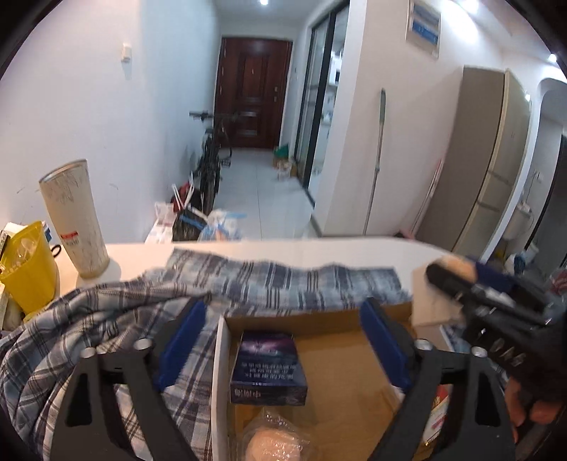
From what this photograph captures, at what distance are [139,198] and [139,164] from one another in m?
0.205

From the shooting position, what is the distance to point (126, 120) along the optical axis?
77.6cm

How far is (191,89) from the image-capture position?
5.712ft

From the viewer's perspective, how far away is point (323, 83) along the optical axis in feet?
5.876

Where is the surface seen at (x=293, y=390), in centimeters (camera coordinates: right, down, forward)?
(0.7, 9.6, 11.4)

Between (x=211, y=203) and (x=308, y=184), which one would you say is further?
(x=308, y=184)

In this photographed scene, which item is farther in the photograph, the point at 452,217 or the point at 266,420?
the point at 452,217

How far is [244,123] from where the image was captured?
132.13 inches

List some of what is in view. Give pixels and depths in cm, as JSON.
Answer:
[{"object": "cardboard box", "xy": [340, 358], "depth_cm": 20.1}, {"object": "blue cigarette pack", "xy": [268, 365], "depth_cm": 13.9}]

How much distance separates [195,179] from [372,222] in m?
1.667

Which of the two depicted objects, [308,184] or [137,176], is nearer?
[137,176]

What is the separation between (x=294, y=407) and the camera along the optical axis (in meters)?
0.156

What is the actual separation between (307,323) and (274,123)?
3.865m

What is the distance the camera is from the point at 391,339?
74mm

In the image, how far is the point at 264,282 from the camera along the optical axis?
11.29 inches

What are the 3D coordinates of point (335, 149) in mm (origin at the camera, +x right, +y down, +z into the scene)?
(352, -610, 1364)

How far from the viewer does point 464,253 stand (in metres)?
1.284

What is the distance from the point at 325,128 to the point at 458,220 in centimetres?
162.8
